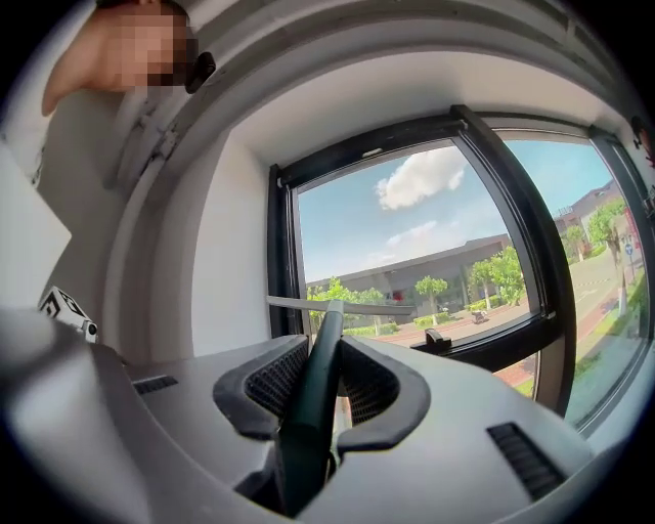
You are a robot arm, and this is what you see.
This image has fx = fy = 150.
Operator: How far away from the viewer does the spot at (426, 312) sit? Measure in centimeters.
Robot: It's about 41.9 cm away.
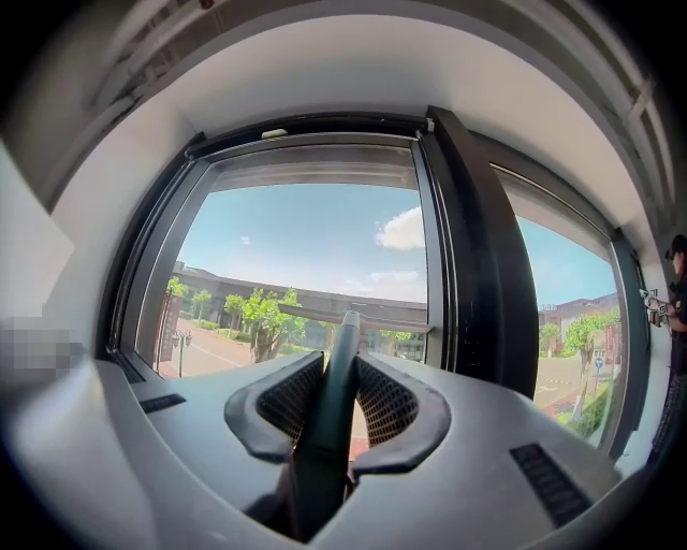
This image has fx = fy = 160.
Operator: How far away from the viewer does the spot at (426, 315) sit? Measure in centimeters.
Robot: It's about 25.0 cm away.
